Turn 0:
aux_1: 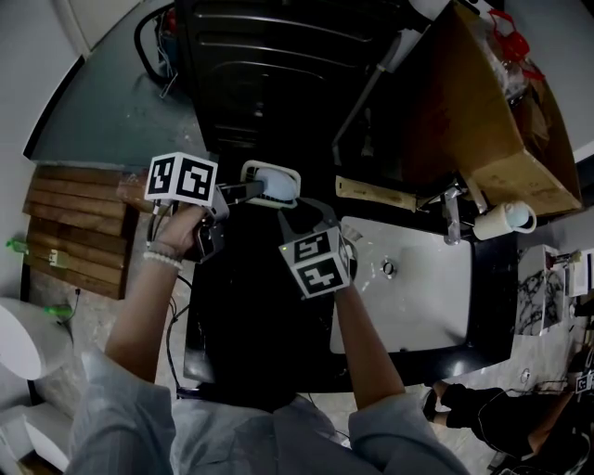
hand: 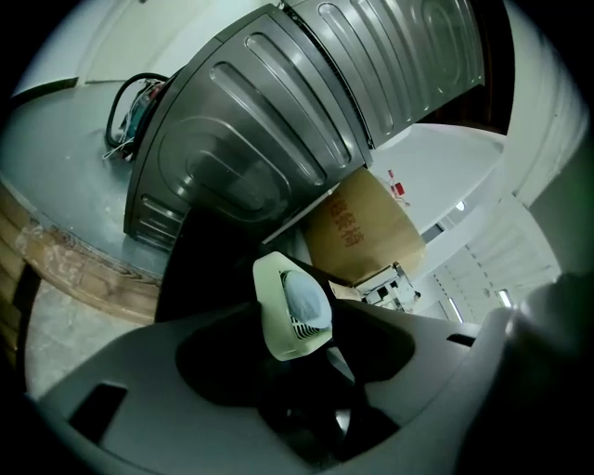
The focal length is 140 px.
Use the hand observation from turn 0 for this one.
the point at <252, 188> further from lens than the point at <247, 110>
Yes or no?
Yes

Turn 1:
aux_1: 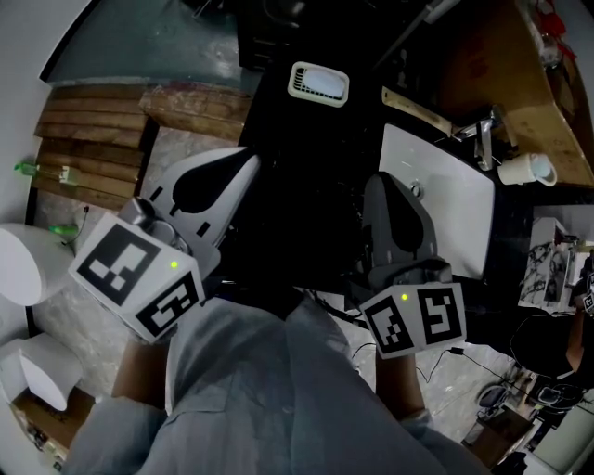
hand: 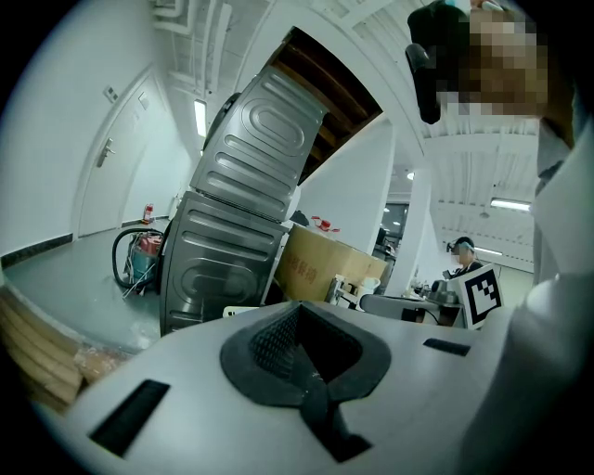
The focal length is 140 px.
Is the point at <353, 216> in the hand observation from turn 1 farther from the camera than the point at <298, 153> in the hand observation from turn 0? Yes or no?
Yes

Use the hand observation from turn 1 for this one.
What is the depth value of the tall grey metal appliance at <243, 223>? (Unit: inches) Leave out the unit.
24.9

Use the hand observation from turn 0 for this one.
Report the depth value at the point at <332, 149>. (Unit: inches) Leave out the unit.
14.0

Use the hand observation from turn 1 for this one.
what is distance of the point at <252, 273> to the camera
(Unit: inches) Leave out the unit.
27.4

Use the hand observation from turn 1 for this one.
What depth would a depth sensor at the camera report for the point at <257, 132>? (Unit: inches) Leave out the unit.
22.8

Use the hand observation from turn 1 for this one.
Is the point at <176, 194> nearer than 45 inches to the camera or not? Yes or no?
No

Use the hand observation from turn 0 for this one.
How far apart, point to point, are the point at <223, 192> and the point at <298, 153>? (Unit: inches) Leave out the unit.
9.4

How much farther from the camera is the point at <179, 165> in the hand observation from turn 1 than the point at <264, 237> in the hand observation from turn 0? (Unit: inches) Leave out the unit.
77.1

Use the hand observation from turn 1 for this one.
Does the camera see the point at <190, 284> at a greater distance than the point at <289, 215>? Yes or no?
No

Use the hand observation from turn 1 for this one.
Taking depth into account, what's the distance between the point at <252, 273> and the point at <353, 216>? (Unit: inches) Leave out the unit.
44.9

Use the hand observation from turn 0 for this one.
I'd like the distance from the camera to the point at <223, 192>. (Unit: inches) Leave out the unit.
14.8

